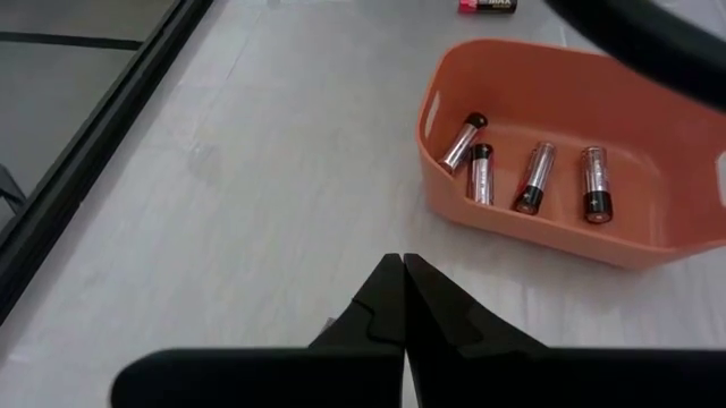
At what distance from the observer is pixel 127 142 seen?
0.885 feet

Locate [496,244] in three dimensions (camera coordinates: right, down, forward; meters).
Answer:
(0.075, 0.021, 0.210)

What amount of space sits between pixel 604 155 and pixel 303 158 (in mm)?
190

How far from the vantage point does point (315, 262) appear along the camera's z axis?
0.212 m

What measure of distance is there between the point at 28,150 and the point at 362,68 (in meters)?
1.759

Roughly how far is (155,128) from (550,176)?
28.0 cm

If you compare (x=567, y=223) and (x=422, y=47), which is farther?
(x=422, y=47)

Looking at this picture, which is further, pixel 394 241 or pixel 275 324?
pixel 394 241

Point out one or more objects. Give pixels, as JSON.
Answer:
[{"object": "orange tray", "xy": [635, 243]}, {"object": "battery", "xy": [488, 6]}]

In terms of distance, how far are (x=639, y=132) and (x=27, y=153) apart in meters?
1.928

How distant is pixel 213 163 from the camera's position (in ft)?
0.834

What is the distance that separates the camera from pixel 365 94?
28.0cm

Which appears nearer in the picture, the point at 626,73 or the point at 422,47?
the point at 626,73

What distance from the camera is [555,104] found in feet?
0.743

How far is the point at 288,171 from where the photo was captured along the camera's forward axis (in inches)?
9.72

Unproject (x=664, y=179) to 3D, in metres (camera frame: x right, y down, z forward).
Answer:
(0.176, -0.016, 0.214)

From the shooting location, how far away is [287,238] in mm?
221

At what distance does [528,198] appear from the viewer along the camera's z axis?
0.684 ft
